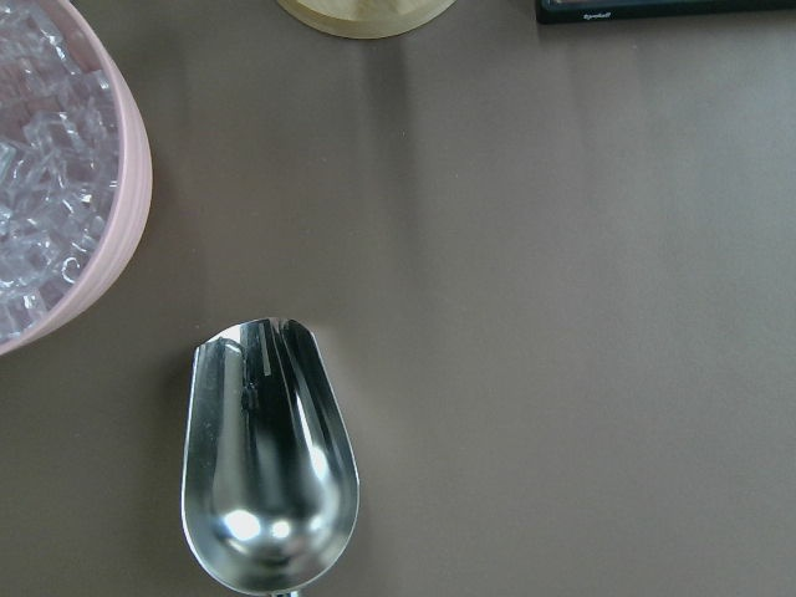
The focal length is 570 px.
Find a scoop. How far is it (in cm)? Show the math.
Position in the image: (269, 467)
Edges: (184, 454), (353, 459)
Apparent size = √((353 − 184)² + (459 − 454)²) = 169 px
Physical size ≈ 9.4 cm
Distance from the camera = focal length × physical size ÷ apparent size = 570 × 9.4 ÷ 169 = 31.7 cm
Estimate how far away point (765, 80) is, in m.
0.344
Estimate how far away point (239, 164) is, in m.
0.354
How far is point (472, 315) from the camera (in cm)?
34.7
